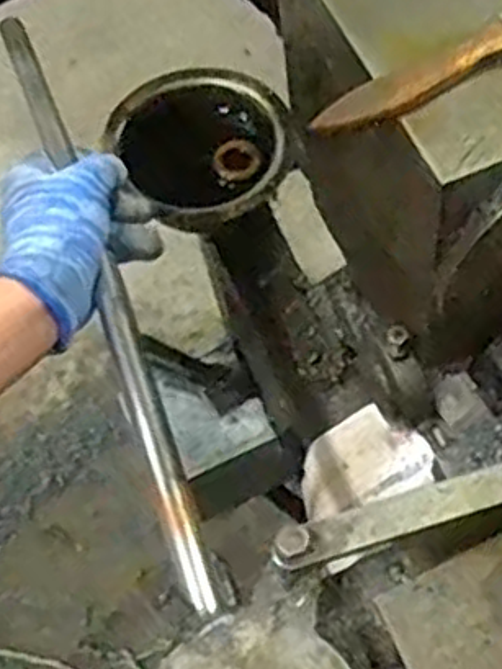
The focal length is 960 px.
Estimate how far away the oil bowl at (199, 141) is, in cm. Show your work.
Edges: (106, 148), (292, 148)
True size: about 13.7 cm
Apparent size = 292 - 106 = 186 px
Distance from the camera = focal length * true size / apparent size = 960 * 13.7 / 186 = 70.7 cm
